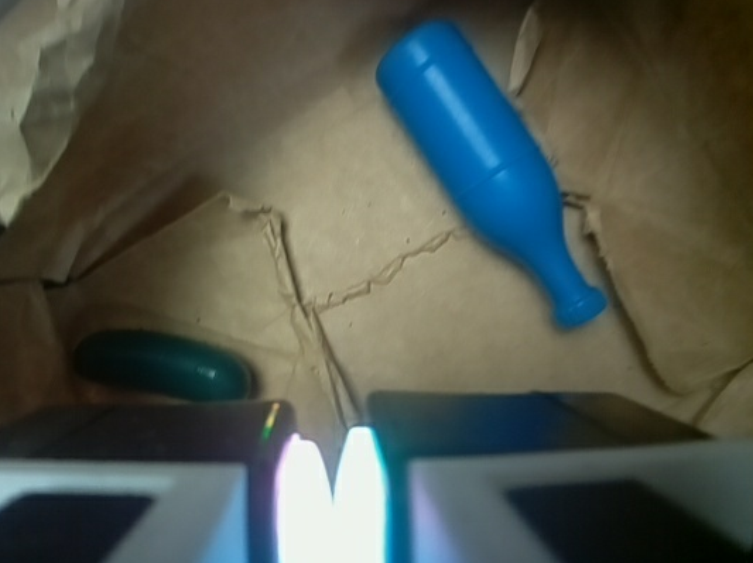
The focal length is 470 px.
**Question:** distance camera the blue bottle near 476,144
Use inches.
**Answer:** 5.7 inches

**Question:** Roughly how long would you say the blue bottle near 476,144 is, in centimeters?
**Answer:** 11.1 centimeters

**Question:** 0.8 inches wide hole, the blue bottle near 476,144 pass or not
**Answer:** nope

